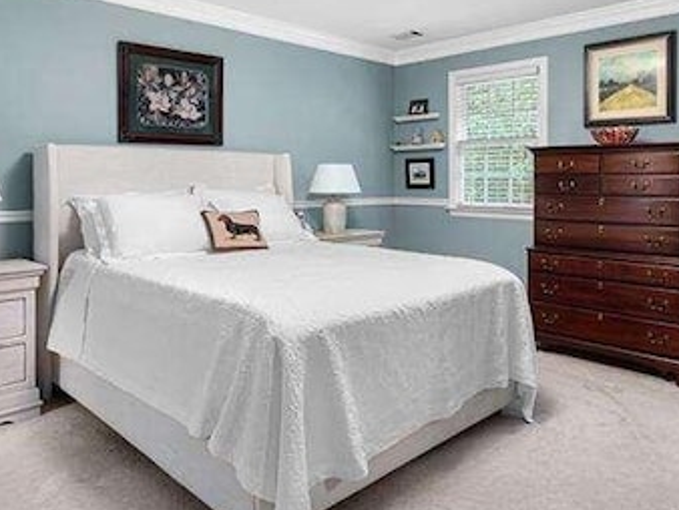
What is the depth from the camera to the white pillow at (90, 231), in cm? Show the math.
Opposite edges: (82, 195), (99, 259)
Actual size across the view: about 36.4 cm
Size in pixels = sqrt((99 - 82)^2 + (259 - 195)^2) = 66 px
Focal length: about 570 px
Depth = focal length * actual size / size in pixels = 570 * 36.4 / 66 = 314.4 cm
